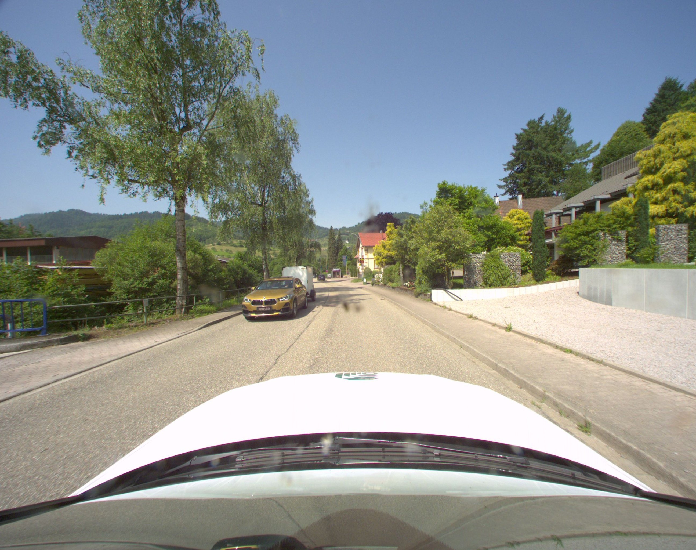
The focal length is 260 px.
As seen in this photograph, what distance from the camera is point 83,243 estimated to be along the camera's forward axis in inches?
2023

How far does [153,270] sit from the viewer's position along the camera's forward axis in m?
20.1

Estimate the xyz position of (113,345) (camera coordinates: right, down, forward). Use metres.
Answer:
(-5.80, 1.72, 6.30)

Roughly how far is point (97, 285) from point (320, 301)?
17.2m

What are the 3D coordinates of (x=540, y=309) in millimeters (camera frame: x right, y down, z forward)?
(6080, 1137, 8419)

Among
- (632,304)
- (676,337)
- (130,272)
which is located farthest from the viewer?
(130,272)

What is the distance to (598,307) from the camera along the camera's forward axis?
8250mm

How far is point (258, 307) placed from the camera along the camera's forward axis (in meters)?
9.27

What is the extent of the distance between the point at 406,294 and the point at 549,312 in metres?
9.00

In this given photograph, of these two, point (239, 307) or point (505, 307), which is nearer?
point (505, 307)

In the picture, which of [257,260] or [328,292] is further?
[257,260]

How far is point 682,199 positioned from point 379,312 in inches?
573

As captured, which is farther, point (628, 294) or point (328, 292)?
point (328, 292)

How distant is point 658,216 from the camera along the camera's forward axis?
43.2ft

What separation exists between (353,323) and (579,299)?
8177 millimetres

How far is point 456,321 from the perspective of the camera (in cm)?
742

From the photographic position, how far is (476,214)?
21.1m

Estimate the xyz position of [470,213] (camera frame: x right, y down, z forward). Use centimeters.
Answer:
(988, -501, 2188)

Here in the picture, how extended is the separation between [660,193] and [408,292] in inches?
497

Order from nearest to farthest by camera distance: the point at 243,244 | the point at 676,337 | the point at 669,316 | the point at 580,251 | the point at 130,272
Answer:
the point at 676,337, the point at 669,316, the point at 580,251, the point at 130,272, the point at 243,244

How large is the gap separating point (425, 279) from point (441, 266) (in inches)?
85.0

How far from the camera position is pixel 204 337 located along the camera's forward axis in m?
7.06

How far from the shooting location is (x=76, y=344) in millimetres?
6345
